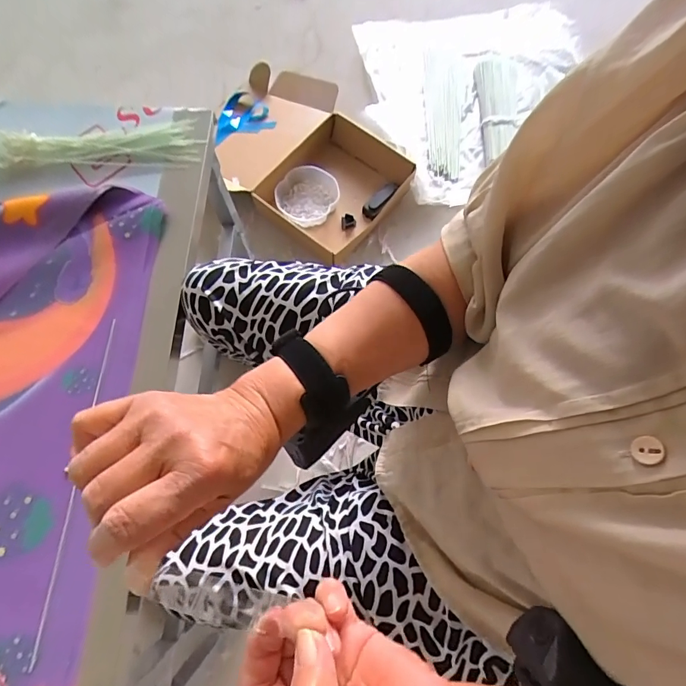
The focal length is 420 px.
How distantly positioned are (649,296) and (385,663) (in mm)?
211

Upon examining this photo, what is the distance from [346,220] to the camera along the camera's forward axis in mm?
1058

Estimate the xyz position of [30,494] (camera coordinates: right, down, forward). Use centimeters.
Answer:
(-33.9, 16.4, 45.6)

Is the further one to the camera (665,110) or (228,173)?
(228,173)

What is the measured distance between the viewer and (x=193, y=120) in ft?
1.96

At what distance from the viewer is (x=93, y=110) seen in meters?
1.36

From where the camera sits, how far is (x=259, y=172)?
125.0 cm

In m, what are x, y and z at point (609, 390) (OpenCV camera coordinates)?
(0.116, 0.021, 0.183)

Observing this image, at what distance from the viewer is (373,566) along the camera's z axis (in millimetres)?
362

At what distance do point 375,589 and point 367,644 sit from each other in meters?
0.14

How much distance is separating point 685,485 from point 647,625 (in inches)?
2.49

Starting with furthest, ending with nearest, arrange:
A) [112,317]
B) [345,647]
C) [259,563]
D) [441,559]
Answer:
[112,317] → [259,563] → [441,559] → [345,647]

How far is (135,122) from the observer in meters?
0.61

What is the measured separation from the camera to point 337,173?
1.28 m

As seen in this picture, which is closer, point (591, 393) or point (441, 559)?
point (591, 393)

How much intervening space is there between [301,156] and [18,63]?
97.8 cm

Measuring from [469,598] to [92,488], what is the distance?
0.27 m

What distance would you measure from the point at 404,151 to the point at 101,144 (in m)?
0.70

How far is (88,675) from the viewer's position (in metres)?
0.42

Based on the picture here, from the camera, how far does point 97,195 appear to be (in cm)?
53.7

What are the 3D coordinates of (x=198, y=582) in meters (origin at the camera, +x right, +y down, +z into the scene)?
(-0.136, 0.225, 0.396)

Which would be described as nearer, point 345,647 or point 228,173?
point 345,647

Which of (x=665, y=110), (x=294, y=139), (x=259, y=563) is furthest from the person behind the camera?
(x=294, y=139)
